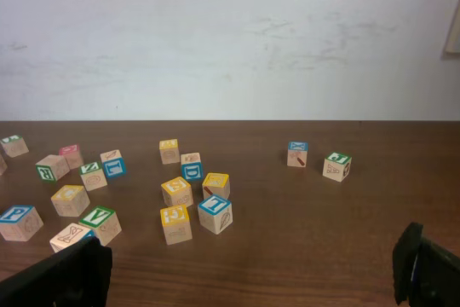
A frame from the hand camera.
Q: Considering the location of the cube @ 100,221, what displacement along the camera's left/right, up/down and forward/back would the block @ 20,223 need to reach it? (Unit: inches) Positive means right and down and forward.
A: (+3.9, -0.2, -0.3)
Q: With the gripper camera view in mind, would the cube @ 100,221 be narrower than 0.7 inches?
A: Nope
